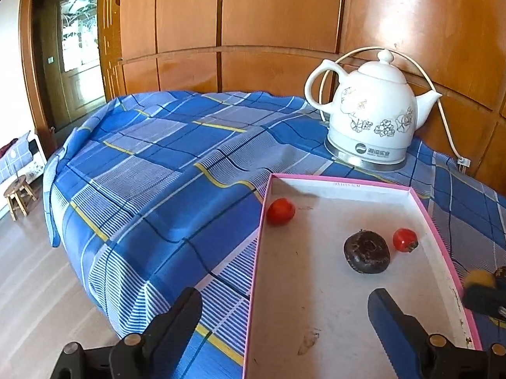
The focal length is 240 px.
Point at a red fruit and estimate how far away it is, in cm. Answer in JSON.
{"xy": [281, 211], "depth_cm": 24.8}
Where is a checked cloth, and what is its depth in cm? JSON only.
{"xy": [150, 171], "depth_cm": 33.7}
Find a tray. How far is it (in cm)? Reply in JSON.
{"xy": [364, 342], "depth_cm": 16.8}
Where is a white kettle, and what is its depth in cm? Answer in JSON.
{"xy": [368, 115], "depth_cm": 31.4}
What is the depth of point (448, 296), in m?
0.186
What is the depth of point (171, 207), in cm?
25.9
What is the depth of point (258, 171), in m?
0.312
